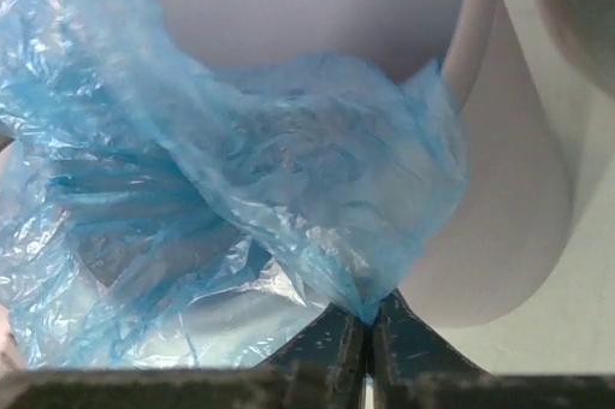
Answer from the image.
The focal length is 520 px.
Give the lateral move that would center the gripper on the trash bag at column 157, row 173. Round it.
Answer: 3 inches left.
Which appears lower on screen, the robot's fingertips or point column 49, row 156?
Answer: The robot's fingertips.
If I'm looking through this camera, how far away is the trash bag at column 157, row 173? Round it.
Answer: Approx. 8 inches.
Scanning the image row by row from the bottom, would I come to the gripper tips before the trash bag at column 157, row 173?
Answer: Yes.
